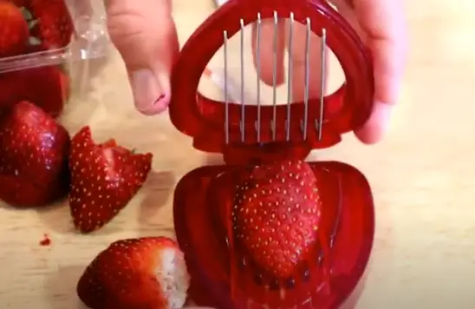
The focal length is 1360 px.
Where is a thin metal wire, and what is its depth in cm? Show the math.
Pixel: (258, 75)
Edges: (258, 13), (258, 141)
Apparent span = 141 − 13 = 128 px
Physical span ≈ 4.8 cm
Depth = focal length × physical span / apparent span = 1360 × 4.8 / 128 = 51.0 cm
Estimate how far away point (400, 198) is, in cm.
57.2
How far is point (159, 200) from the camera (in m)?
0.573
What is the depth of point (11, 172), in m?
0.568
